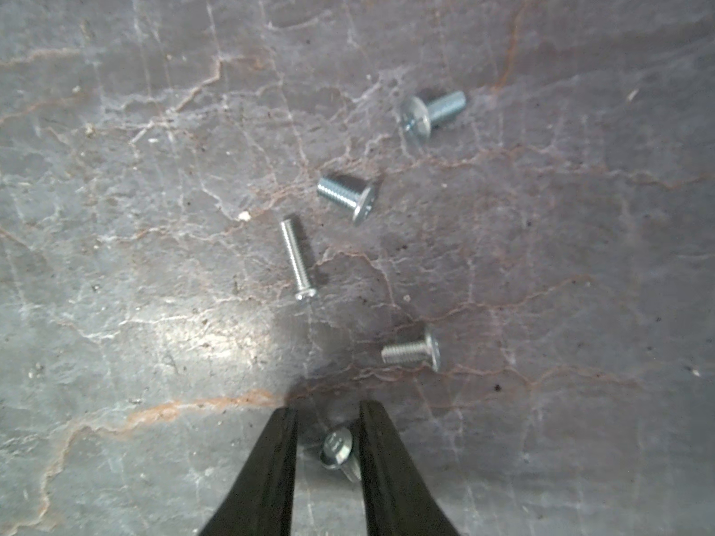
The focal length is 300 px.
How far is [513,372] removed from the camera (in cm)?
9.9

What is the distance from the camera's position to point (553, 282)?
3.73 inches

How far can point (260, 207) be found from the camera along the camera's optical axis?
8.8cm

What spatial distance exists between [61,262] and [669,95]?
18.3 centimetres

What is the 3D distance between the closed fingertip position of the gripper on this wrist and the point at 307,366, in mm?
20

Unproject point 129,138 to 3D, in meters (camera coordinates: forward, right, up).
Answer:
(0.083, -0.069, 0.037)

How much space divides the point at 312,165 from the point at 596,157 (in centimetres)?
7.9

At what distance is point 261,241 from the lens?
89 mm

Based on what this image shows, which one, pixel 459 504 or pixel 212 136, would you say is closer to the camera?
pixel 212 136

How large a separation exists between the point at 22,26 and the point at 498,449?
7.45 inches

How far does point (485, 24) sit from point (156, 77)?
9.3cm

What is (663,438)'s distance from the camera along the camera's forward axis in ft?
0.342

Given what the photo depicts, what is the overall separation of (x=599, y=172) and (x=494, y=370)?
0.061 metres

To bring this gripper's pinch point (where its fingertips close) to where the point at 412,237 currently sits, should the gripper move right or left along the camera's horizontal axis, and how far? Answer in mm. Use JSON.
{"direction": "right", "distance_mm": 25}

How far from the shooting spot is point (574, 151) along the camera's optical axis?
0.291 feet

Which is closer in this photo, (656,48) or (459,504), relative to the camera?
(656,48)

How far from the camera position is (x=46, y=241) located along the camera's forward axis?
0.285 feet

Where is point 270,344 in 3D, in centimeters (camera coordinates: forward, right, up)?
(9.5, -2.9, -2.3)

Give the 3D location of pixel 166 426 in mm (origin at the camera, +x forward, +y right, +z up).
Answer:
(99, -66, -51)

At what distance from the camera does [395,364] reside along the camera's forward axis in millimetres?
98

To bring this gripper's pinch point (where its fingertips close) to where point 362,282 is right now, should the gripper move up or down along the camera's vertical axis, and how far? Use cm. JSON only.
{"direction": "up", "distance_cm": 4.4}

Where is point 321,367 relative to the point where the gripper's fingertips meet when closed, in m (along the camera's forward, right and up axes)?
(0.001, -0.003, 0.018)

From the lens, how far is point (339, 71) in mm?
82

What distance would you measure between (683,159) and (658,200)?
1.1cm
